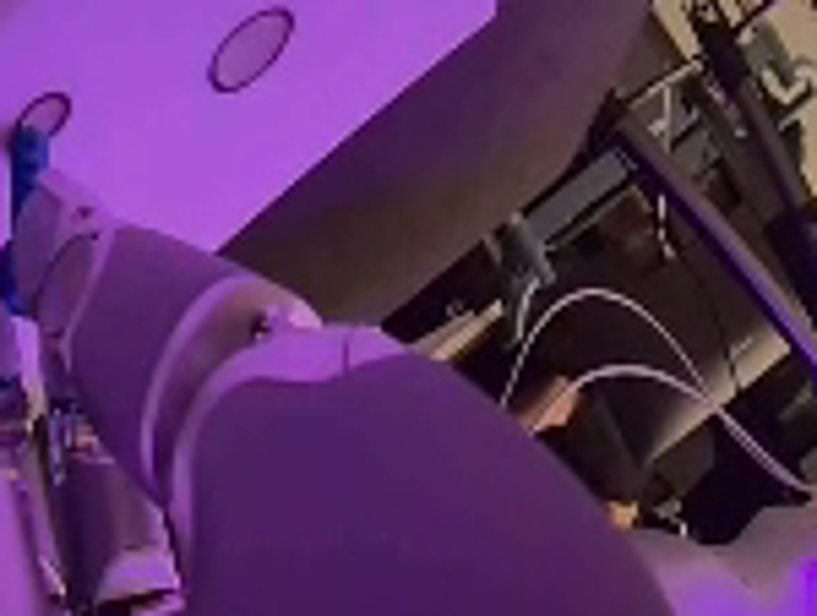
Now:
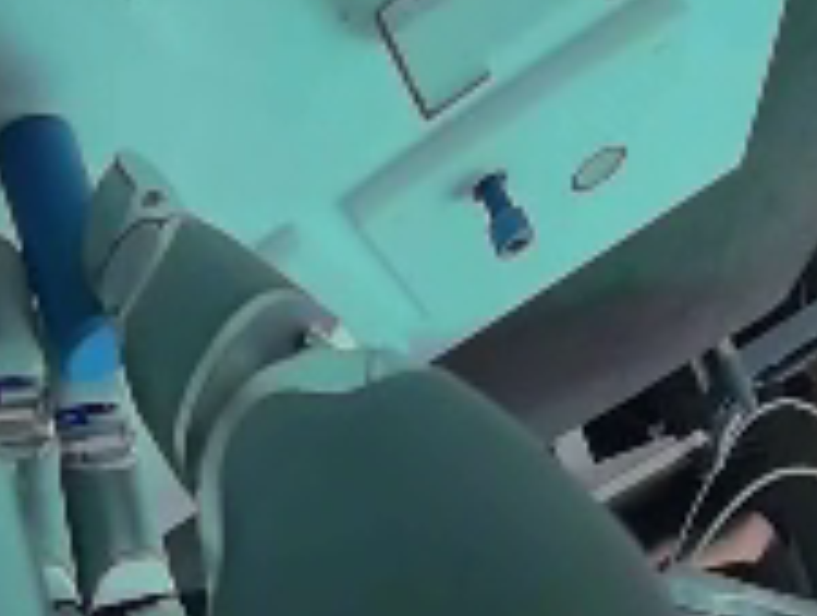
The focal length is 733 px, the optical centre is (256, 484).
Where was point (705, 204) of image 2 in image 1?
[462, 64]
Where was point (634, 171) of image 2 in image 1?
[327, 46]
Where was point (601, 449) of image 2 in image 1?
[395, 339]
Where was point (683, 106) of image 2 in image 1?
out of view
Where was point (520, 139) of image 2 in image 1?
[68, 33]
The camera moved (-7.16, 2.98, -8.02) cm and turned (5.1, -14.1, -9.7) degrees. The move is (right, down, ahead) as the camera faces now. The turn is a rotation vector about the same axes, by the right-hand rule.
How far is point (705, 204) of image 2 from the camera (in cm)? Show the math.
In image 1: (462, 64)
Lens distortion: too large to triangulate
Depth by eye ~ 32.7 cm
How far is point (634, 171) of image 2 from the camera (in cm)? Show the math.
In image 1: (327, 46)
Lens distortion: too large to triangulate
Depth by eye ~ 25.6 cm
